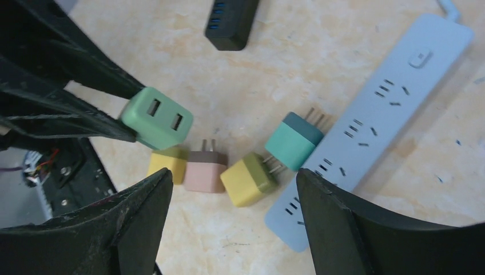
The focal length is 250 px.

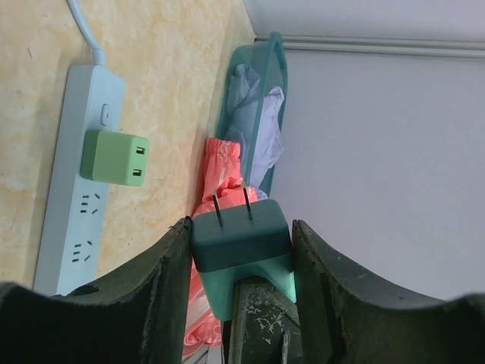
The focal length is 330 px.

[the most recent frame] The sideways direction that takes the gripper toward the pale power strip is left.
